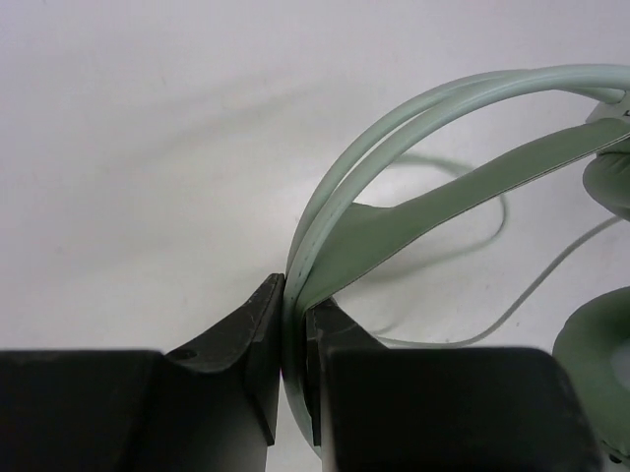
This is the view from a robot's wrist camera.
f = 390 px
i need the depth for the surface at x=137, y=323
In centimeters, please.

34.8 cm

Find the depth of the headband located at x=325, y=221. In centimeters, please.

11.5 cm

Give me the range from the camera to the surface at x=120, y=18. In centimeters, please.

37.3 cm

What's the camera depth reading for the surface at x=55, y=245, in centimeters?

34.7 cm

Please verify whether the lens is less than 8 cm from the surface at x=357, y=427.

yes

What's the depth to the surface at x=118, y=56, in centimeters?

36.9 cm

